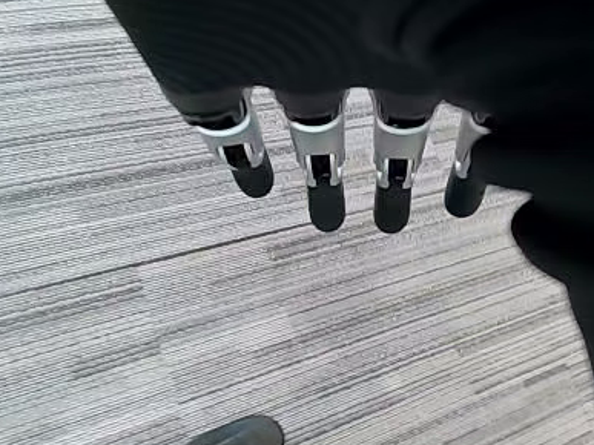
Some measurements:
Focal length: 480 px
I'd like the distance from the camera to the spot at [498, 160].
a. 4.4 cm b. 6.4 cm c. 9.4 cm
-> b
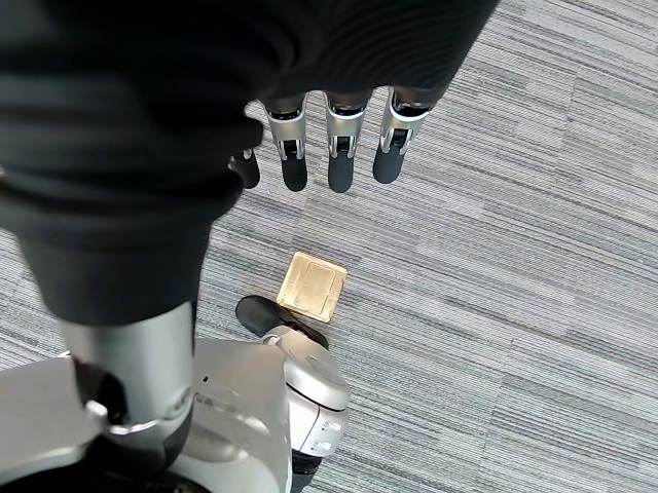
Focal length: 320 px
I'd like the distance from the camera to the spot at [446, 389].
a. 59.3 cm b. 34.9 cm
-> a
